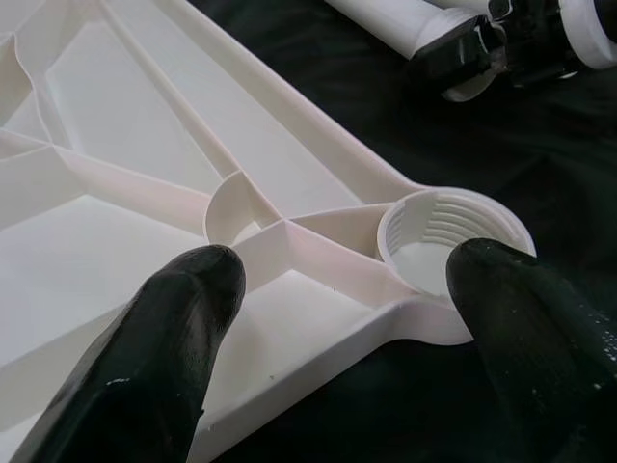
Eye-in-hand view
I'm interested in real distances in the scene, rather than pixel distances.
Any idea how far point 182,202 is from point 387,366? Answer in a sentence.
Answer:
The 3D distance between point 182,202 and point 387,366 comes to 4.0 inches.
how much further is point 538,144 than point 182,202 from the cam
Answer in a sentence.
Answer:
Point 538,144 is farther from the camera than point 182,202 by 1.1 inches.
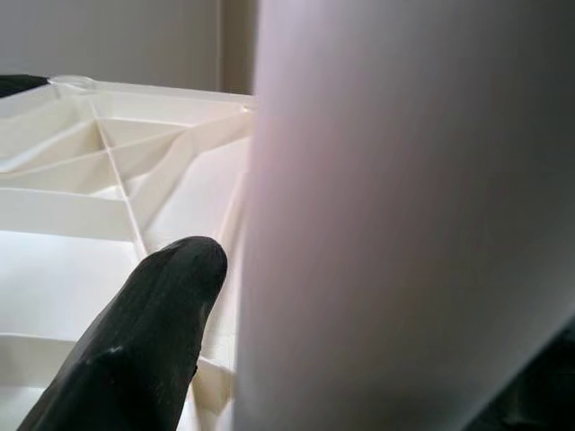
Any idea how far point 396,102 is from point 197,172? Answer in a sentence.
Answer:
The 3D distance between point 396,102 and point 197,172 comes to 10.3 inches.
